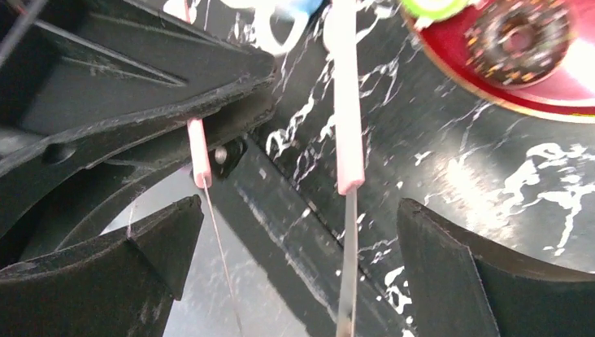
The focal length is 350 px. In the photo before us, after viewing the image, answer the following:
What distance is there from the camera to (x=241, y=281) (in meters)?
0.496

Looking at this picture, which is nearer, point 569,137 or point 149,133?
point 149,133

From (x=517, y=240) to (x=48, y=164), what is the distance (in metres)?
0.327

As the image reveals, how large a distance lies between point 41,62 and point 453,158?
0.978 feet

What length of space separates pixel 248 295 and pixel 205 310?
10.8 centimetres

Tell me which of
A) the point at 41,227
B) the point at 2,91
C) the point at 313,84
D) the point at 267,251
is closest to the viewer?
the point at 2,91

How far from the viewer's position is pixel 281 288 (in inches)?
17.91

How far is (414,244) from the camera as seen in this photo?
122 millimetres

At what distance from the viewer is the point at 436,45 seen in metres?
0.291

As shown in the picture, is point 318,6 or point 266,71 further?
point 318,6

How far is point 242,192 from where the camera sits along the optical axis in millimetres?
470

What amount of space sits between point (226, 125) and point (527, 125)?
9.78 inches

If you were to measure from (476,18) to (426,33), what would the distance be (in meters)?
0.041

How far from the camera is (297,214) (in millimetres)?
424

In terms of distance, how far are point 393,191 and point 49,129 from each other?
29.4cm

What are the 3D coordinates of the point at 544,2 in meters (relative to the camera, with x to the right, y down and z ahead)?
(0.170, -0.114, 0.231)

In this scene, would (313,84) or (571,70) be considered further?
(313,84)

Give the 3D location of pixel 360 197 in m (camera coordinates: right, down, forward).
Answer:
(0.067, 0.031, 0.371)

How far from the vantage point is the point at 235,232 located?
0.488 m

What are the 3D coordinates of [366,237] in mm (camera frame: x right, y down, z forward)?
(74, 73, 374)

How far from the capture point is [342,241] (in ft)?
1.285

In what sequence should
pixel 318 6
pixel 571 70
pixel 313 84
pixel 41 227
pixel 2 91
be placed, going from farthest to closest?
pixel 313 84 > pixel 318 6 > pixel 571 70 > pixel 41 227 > pixel 2 91

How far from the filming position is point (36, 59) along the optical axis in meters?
0.118
